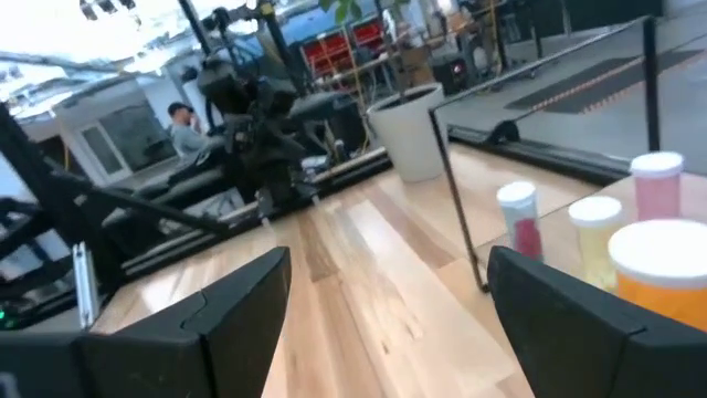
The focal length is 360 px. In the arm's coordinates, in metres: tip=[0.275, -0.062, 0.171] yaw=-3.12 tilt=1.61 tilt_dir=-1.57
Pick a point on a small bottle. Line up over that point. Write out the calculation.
Small bottle: pixel (656, 167)
Going straight down, the gripper lands: below the image
Gap right in the image ~ 0.170 m
Gap up in the image ~ 0.126 m
Image right, in the arm's axes = (cos(yaw), sin(yaw)) = (cos(-3.12), sin(-3.12)) = (-1.000, -0.022)
Image up, in the arm's axes = (-sin(yaw), cos(yaw)) = (0.022, -1.000)
Move = gap right * image right + gap up * image up = 0.170 * (-1.000, -0.022) + 0.126 * (0.022, -1.000) = (-0.167, -0.130) m
Goal = tip + move = (0.275, -0.062) + (-0.167, -0.130) = (0.108, -0.192) m
Length of the move = sqrt((-0.167)**2 + (-0.130)**2) = 0.212 m
Already lined up (within 0.02 m)? 0.212 >= 0.02, so no
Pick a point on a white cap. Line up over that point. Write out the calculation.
White cap: pixel (656, 247)
Going straight down, the gripper lands: below the image
Gap right in the image ~ 0.112 m
Gap up in the image ~ 0.052 m
Image right, in the arm's axes = (cos(yaw), sin(yaw)) = (cos(-3.12), sin(-3.12)) = (-1.000, -0.022)
Image up, in the arm's axes = (-sin(yaw), cos(yaw)) = (0.022, -1.000)
Move = gap right * image right + gap up * image up = 0.112 * (-1.000, -0.022) + 0.052 * (0.022, -1.000) = (-0.111, -0.054) m
Goal = tip + move = (0.275, -0.062) + (-0.111, -0.054) = (0.164, -0.116) m
Length of the move = sqrt((-0.111)**2 + (-0.054)**2) = 0.123 m
Already lined up (within 0.02 m)? 0.123 >= 0.02, so no
